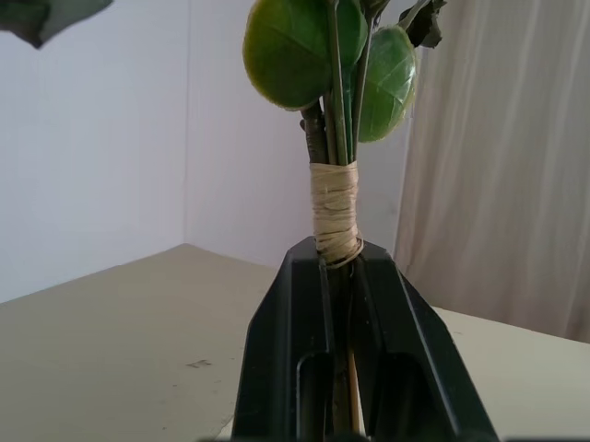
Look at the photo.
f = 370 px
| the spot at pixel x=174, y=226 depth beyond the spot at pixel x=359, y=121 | 72 centimeters. |
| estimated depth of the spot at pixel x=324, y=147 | 8 centimeters. |
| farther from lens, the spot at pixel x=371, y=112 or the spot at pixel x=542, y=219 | The spot at pixel x=542, y=219. |
